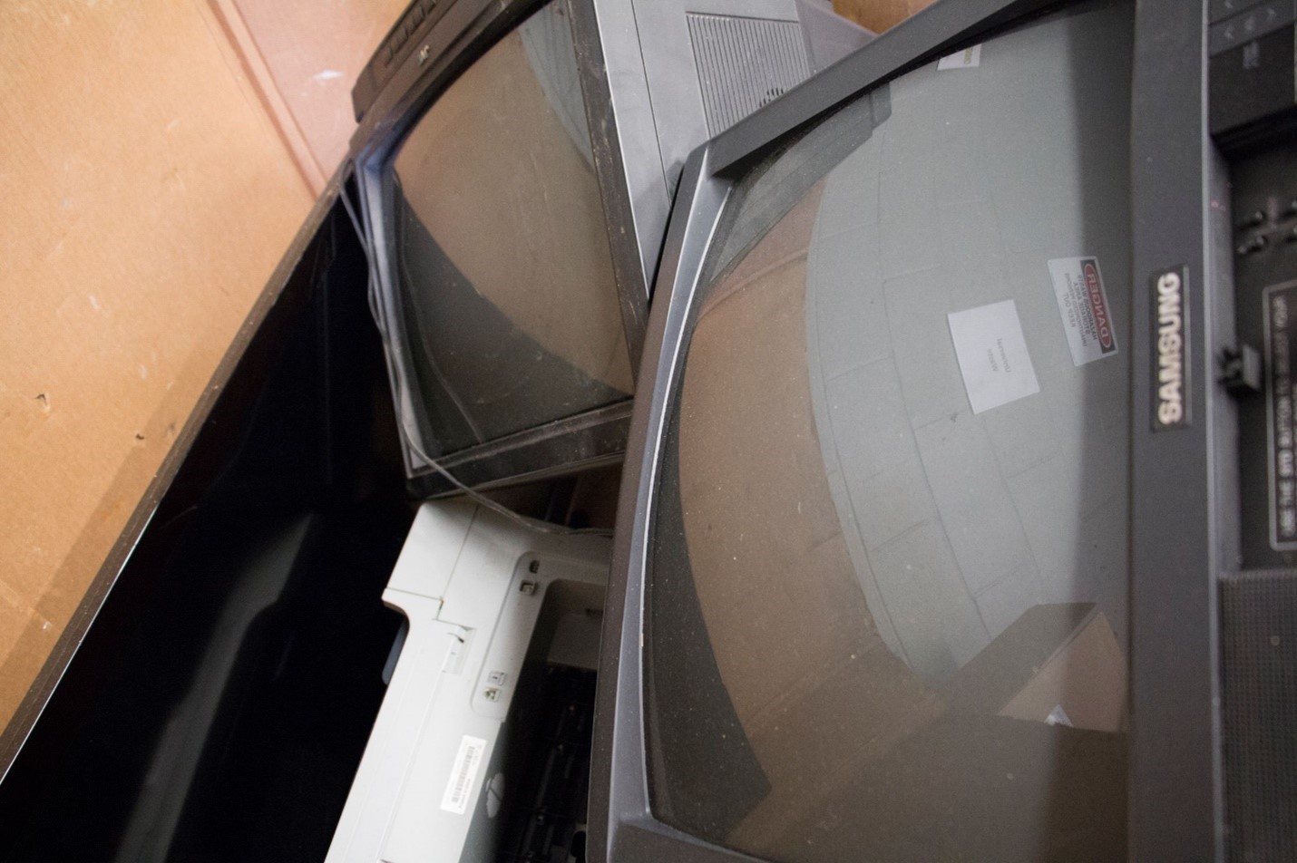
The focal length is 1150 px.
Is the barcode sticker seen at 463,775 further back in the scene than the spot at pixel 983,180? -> Yep.
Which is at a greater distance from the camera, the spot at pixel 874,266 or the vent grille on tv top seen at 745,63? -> vent grille on tv top seen at 745,63
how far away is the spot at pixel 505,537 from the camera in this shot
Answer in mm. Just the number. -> 792
